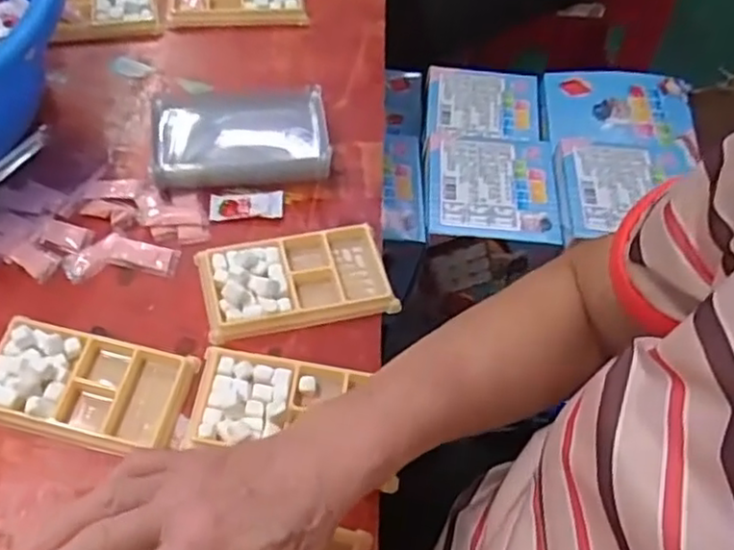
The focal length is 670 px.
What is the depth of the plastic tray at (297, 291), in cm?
49.2
